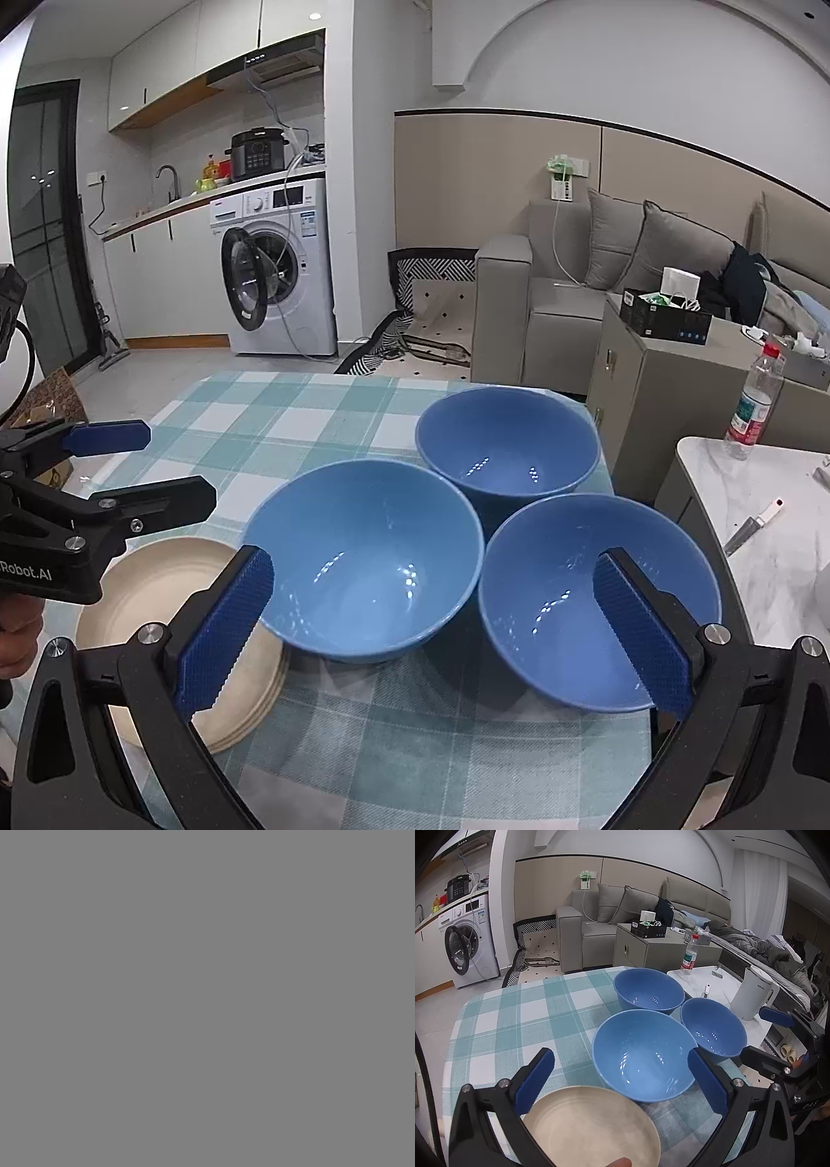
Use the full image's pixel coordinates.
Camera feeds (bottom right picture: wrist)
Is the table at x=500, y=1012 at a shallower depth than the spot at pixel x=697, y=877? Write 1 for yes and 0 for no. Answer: 1
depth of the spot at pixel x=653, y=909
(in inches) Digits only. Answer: 56.9
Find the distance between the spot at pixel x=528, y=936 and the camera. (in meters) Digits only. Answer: 1.577
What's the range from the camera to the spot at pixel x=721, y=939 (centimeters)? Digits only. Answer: 141.3
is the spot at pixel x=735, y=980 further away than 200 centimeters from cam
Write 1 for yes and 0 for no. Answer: 0
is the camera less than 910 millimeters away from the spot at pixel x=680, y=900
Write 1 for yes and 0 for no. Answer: 0
